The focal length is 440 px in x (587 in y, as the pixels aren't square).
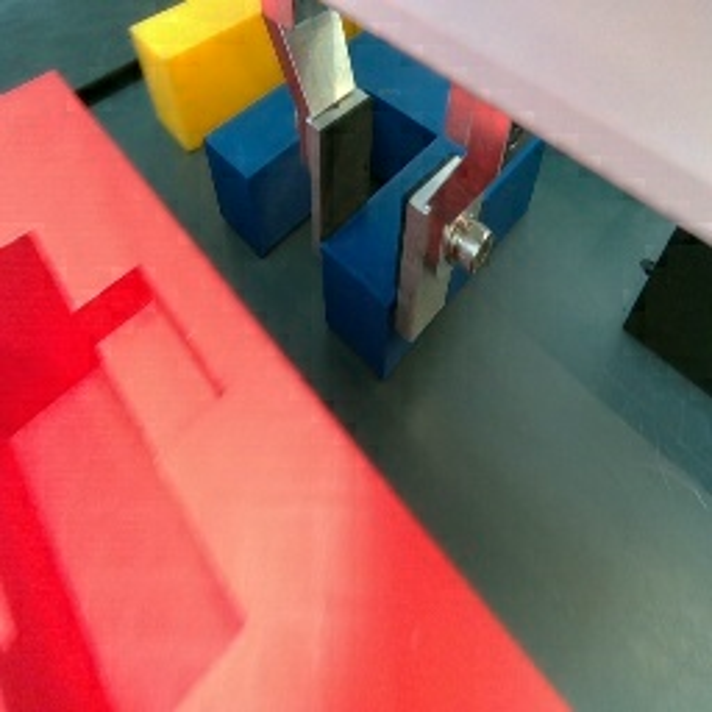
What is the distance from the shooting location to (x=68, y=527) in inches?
4.95

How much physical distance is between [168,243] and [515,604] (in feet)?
0.394

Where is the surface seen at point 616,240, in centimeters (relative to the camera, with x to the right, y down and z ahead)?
(11.6, -3.8, 18.6)

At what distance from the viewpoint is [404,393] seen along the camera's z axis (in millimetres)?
154

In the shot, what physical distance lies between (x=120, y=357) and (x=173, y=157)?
5.64 inches

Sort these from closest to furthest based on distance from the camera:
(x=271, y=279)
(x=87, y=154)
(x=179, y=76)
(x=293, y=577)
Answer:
(x=293, y=577), (x=87, y=154), (x=271, y=279), (x=179, y=76)

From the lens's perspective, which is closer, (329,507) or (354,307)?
(329,507)

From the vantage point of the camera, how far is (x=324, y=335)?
168mm

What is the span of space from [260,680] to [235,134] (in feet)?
0.520

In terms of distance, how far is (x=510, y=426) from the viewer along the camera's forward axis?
0.147m

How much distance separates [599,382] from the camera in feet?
0.505

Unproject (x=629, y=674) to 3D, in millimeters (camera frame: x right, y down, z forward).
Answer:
(74, 62, 112)

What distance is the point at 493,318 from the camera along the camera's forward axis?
16.9 centimetres

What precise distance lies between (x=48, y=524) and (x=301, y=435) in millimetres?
91

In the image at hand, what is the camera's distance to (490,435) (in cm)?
14.6

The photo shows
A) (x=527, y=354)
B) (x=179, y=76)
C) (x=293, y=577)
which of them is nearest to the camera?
(x=293, y=577)

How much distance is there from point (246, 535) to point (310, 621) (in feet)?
0.053

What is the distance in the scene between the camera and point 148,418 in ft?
0.331

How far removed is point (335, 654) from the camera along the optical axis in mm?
69

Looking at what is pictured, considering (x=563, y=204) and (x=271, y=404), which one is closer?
(x=271, y=404)

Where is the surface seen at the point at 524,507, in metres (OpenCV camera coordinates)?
(0.055, 0.034, 0.134)
